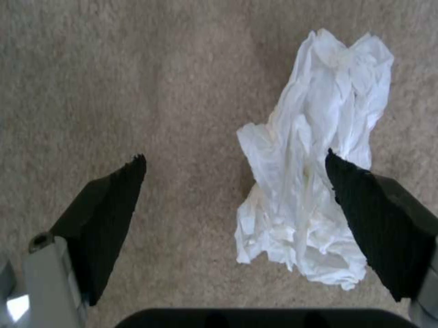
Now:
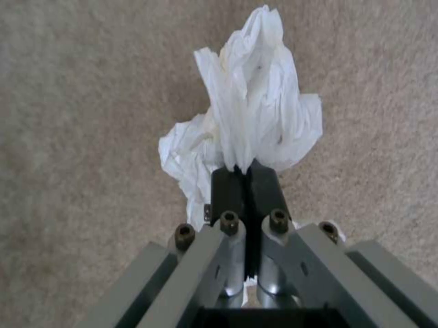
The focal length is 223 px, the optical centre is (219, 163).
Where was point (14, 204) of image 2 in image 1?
[154, 218]
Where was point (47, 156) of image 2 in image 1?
[191, 173]
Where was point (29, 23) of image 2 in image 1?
[194, 41]
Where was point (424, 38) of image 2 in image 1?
out of view
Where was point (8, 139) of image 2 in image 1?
[157, 155]
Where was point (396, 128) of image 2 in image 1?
out of view
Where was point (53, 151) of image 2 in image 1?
[198, 169]
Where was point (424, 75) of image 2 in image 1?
out of view
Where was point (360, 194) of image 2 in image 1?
out of view
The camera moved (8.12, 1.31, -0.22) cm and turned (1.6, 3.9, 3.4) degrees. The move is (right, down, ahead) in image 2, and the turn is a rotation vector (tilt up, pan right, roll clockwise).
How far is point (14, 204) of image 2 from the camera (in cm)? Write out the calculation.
Match in image 1: (154, 218)
Lens distortion: small, but non-square pixels can throw off triangulation
Estimated depth ≈ 14.0 cm
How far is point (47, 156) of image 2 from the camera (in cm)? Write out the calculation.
Match in image 1: (191, 173)
Lens distortion: small
Corrected for the turn = (191, 173) rotated by (-1.6, -3.9, -3.4) degrees = (176, 182)
Parallax in x = 176 − 47 = 129 px
Pixels from centre = 176 − 219 = -43 px
Depth = (focal length × move right − pixels from centre × move ahead) ÷ parallax = (223 × 8.12 − (-43) × (-0.22)) ÷ 129 = (1810.76 − 9.46) ÷ 129 = 1801.3 ÷ 129 = 14.0 cm
